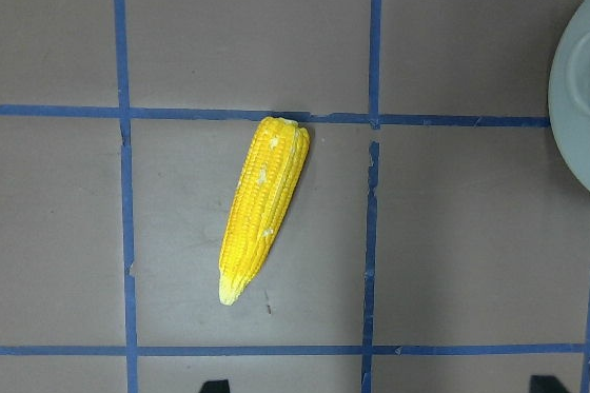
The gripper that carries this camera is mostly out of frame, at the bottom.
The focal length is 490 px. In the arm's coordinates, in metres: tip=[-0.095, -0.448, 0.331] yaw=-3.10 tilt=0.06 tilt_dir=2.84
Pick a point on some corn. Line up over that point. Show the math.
Corn: pixel (277, 152)
Where the gripper would land: (330, 229)
Offset right in the image: about -0.048 m
Offset up in the image: about 0.078 m
Image right, in the arm's axes = (cos(yaw), sin(yaw)) = (cos(-3.10), sin(-3.10)) = (-0.999, -0.042)
Image up, in the arm's axes = (-sin(yaw), cos(yaw)) = (0.042, -0.999)
Move = offset right * image right + offset up * image up = -0.048 * (-0.999, -0.042) + 0.078 * (0.042, -0.999) = (0.051, -0.076) m
Target = tip + move = (-0.095, -0.448) + (0.051, -0.076) = (-0.044, -0.524) m
Distance to move = sqrt(0.051^2 + (-0.076)^2) = 0.092 m
Lined up already (within 0.02 m)? 0.092 >= 0.02, so no
